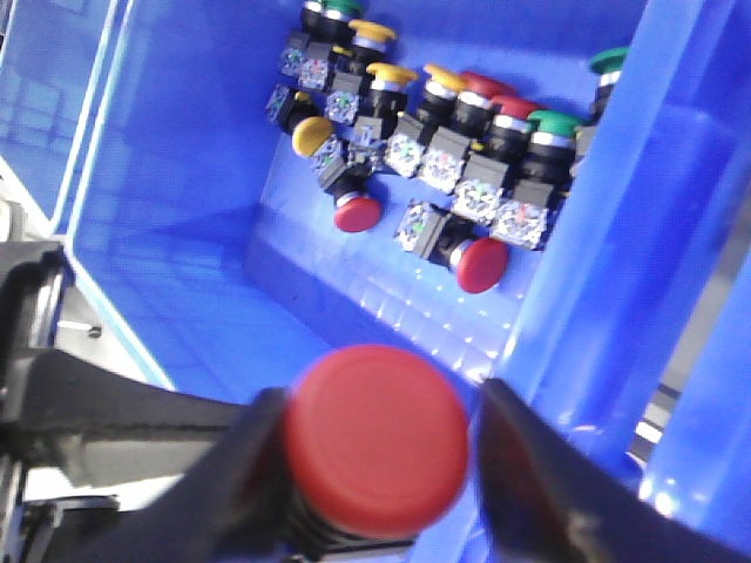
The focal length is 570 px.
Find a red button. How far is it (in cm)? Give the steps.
Location: (373, 421)
Edges: (376, 345), (376, 537)
Span in pixels = 537 - 345 = 192 px
True span ≈ 3.2 cm
Depth = focal length × true span / span in pixels = 570 × 3.2 / 192 = 9.5 cm
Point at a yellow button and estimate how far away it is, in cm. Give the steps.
Location: (311, 134)
Edges: (295, 150), (325, 119)
Span in pixels = √((325 - 295)² + (150 - 119)²) = 43 px
True span ≈ 3.6 cm
Depth = focal length × true span / span in pixels = 570 × 3.6 / 43 = 47.7 cm
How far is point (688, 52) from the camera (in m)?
0.159
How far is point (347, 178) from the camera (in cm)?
45.0
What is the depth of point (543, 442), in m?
0.088
